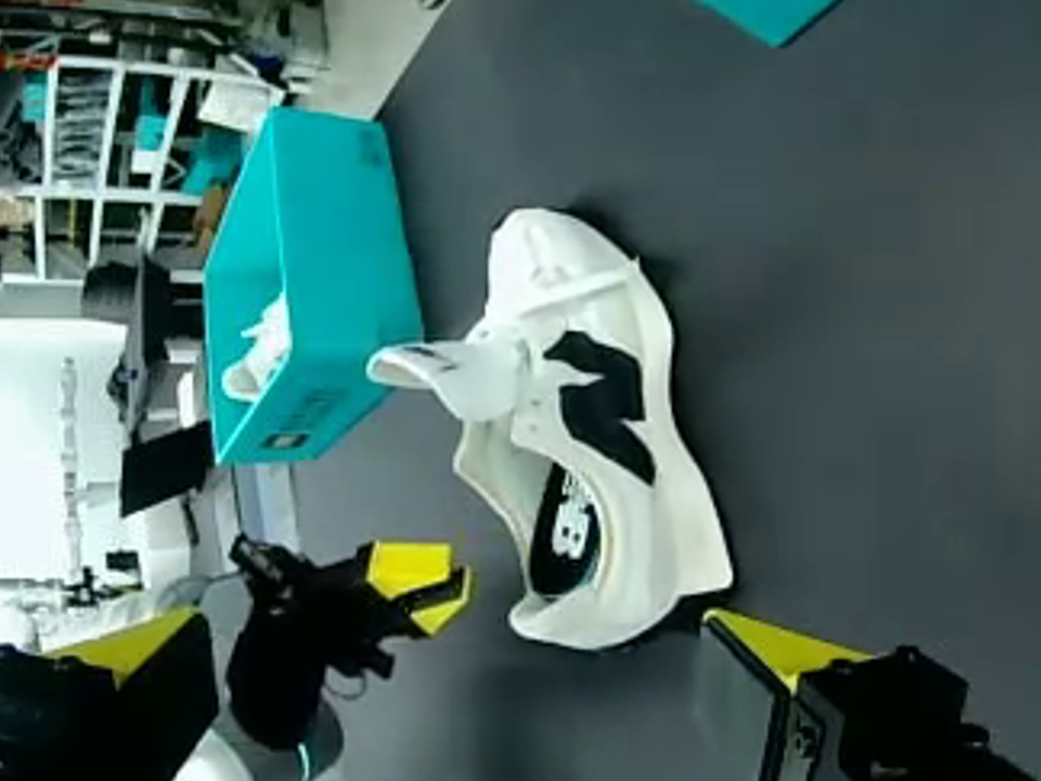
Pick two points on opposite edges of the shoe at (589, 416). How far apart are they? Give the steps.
True span ≈ 13.8 cm
Endpoints: (469, 484), (671, 370)
Span in the image = √((671 − 469)² + (484 − 370)²) = 232 px
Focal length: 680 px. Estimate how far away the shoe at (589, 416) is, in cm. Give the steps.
Depth = focal length × true span / span in the image = 680 × 13.8 / 232 = 40.4 cm
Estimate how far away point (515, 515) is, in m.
0.396
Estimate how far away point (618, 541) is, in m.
0.342
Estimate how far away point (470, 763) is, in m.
0.589
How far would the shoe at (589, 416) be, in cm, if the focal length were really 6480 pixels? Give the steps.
Depth = focal length × true span / span in the image = 6480 × 13.8 / 232 = 385.4 cm
